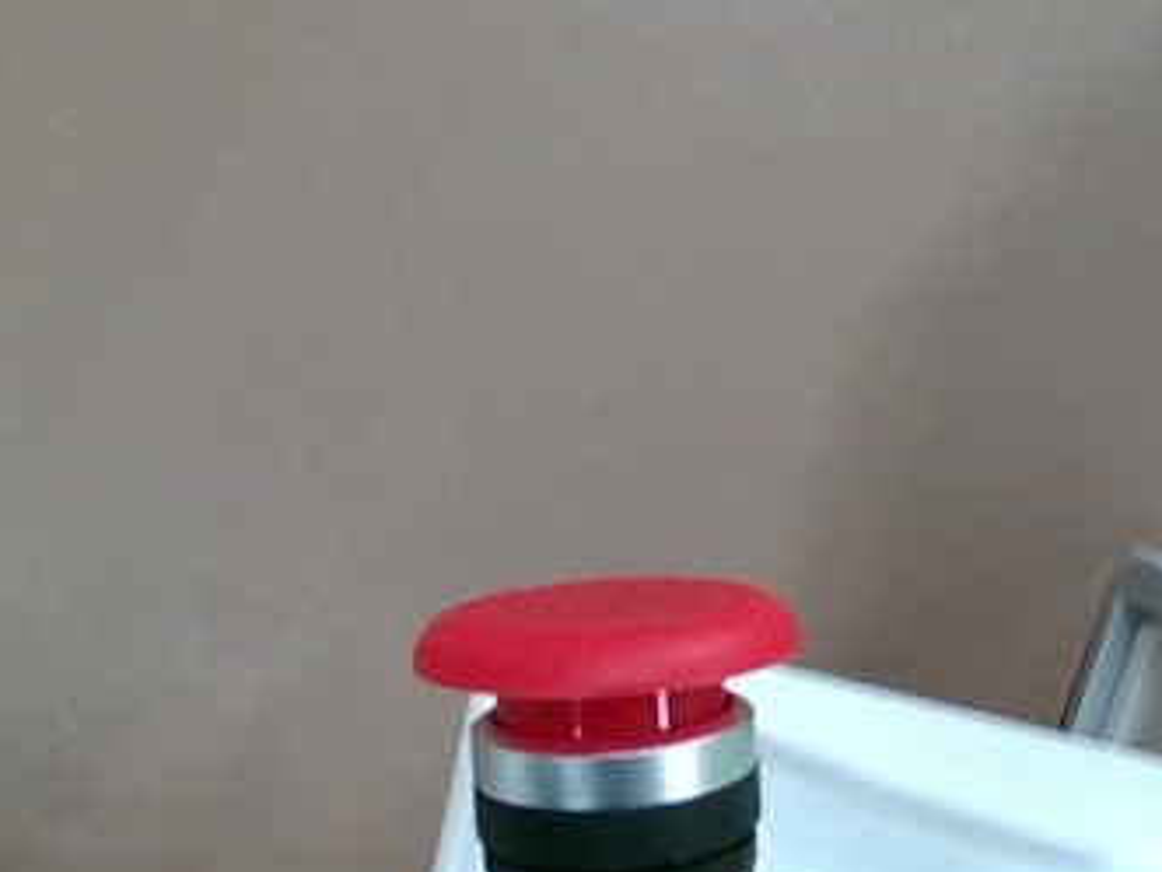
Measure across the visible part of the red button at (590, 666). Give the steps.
Actual size ≈ 3.6 cm
Edges: (425, 673), (785, 658)
Apparent size = √((785 - 425)² + (673 - 658)²) = 360 px
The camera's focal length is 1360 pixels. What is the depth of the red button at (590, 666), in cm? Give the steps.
Distance from the camera = focal length · actual size / apparent size = 1360 · 3.6 / 360 = 13.6 cm
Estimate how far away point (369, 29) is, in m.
0.35
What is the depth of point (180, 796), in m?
0.39
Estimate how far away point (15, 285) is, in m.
0.36
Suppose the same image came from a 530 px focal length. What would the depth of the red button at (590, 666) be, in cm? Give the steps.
Distance from the camera = focal length · actual size / apparent size = 530 · 3.6 / 360 = 5.3 cm
